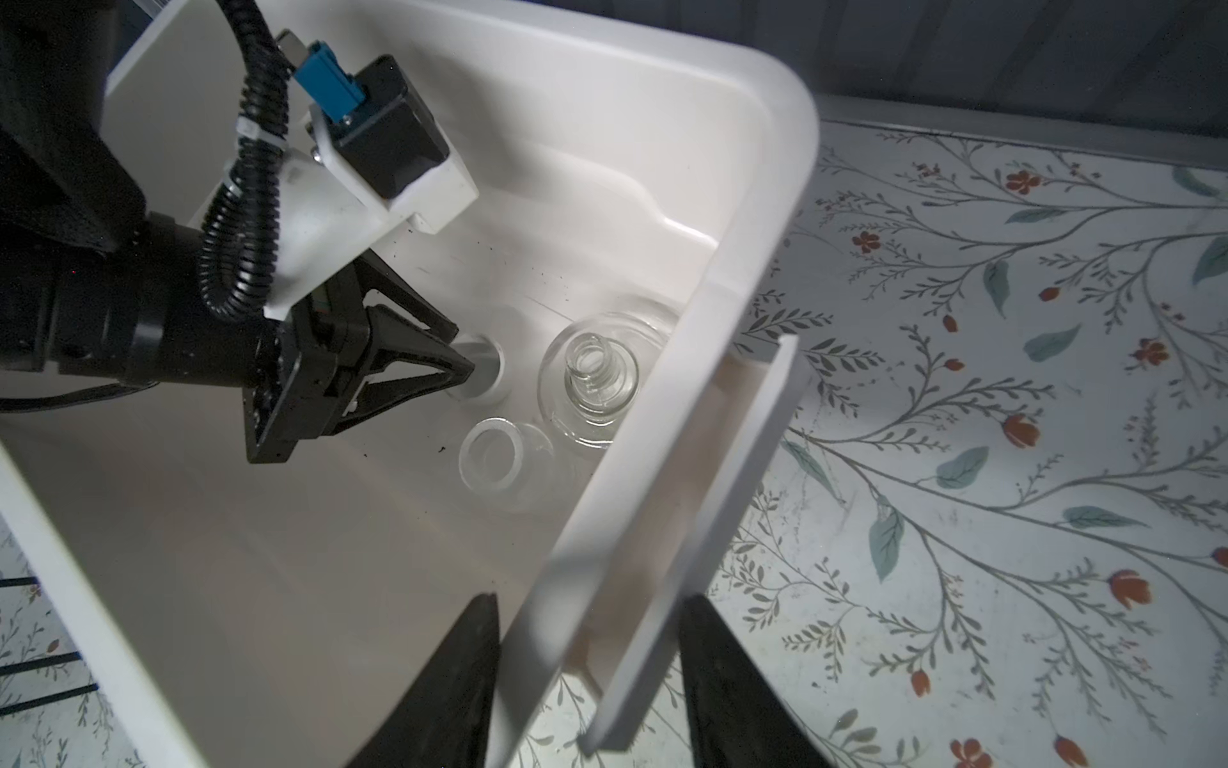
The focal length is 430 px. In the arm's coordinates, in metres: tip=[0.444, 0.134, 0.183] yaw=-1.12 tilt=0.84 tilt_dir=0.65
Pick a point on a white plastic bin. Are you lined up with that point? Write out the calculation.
White plastic bin: at (258, 596)
Where the gripper would land if lowered straight down: (586, 619)
Gap right in the picture ≈ -0.135 m
Gap up in the picture ≈ -0.001 m
Picture right, in the arm's axes = (cos(yaw), sin(yaw)) = (cos(-1.12), sin(-1.12)) = (0.436, -0.900)
Picture up, in the arm's axes = (-sin(yaw), cos(yaw)) = (0.900, 0.436)
Move = gap right · picture right + gap up · picture up = -0.135 · (0.436, -0.900) + (-0.001) · (0.900, 0.436) = (-0.060, 0.121) m
New position = tip + move = (0.444, 0.134) + (-0.060, 0.121) = (0.384, 0.255) m
Length of the move = √((-0.060)² + 0.121²) = 0.135 m
Lined up (within 0.02 m)? 0.135 ≥ 0.02, so no
